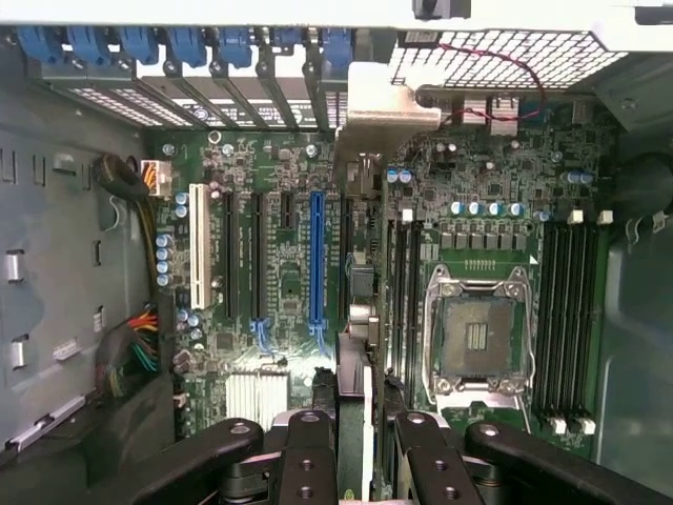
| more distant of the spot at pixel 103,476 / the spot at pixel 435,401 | The spot at pixel 435,401. |
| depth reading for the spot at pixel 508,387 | 29.6 centimeters. |
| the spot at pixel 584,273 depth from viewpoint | 29.2 centimeters. |
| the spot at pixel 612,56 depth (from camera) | 19.2 centimeters. |
